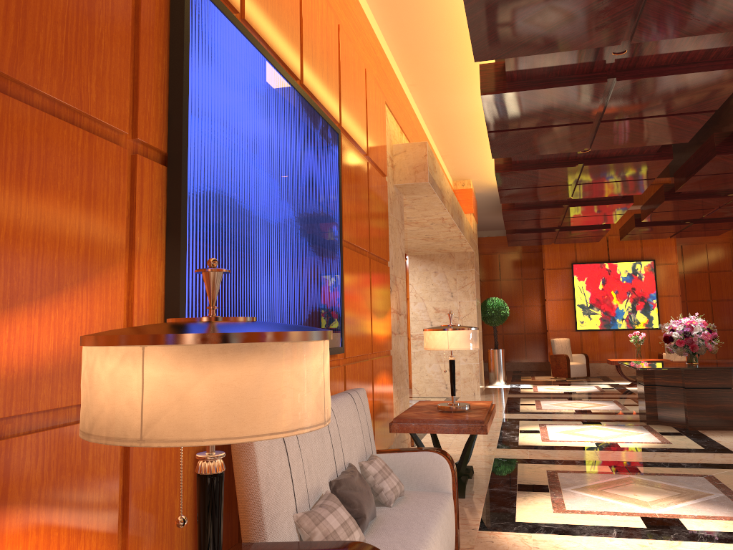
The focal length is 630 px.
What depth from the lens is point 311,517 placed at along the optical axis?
7.64 ft

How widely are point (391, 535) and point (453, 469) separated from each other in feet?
3.06

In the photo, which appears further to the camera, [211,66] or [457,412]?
[457,412]

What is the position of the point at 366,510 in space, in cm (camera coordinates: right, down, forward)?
(0, 114, 277)

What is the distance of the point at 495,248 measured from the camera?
19.1 metres

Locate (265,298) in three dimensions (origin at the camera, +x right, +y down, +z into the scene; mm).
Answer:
(-450, 216, 2821)

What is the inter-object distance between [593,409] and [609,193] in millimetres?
3314

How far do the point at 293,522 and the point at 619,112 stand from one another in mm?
5172

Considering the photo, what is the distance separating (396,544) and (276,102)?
2.06m

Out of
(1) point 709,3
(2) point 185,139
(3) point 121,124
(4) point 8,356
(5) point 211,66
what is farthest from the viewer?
(1) point 709,3

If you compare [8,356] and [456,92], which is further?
[456,92]

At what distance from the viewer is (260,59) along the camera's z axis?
2.92 metres

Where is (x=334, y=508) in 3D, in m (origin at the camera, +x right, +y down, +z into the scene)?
(-0.12, 1.00, 2.44)

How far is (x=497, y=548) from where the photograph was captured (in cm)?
368

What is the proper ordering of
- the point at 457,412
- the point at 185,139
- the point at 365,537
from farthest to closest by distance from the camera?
the point at 457,412, the point at 365,537, the point at 185,139

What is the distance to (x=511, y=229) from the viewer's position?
13885 mm

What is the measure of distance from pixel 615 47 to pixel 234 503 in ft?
13.9

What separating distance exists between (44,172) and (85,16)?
0.50 metres

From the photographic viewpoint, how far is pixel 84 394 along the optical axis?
106cm

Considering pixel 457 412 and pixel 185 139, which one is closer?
pixel 185 139

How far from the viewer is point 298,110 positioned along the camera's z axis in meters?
3.40

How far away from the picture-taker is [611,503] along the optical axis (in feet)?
14.9

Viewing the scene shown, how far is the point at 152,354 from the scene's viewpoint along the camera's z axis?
3.23 feet
